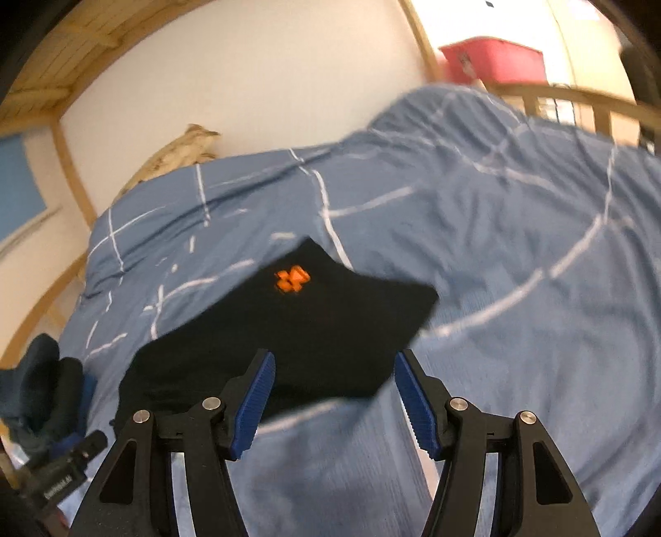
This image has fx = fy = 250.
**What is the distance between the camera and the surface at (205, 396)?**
20.0 cm

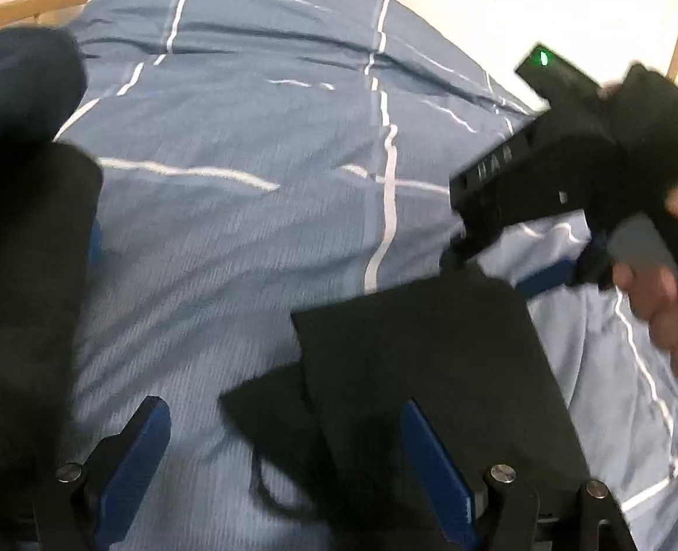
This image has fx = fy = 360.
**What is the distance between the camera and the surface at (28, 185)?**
9.8 cm

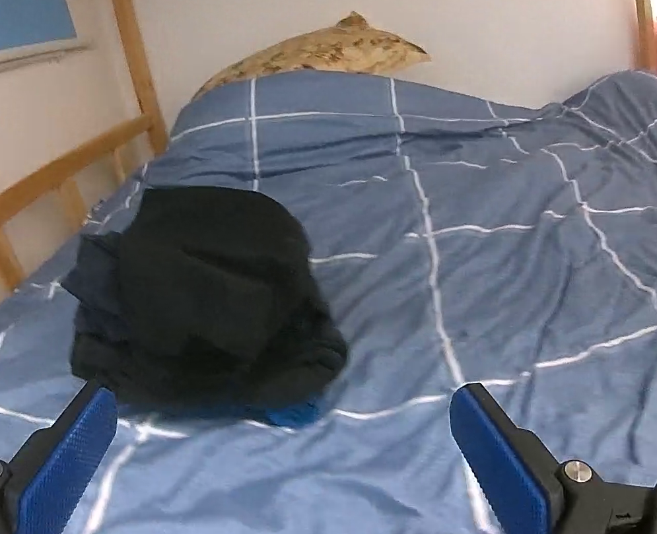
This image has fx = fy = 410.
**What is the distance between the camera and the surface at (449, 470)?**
30.1 cm

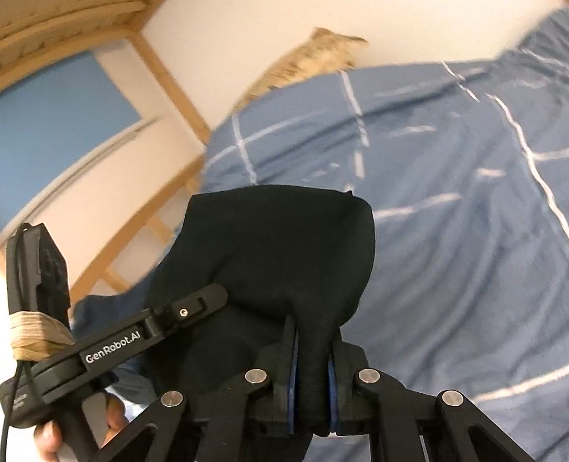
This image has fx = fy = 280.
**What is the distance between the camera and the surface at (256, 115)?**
74.8 cm

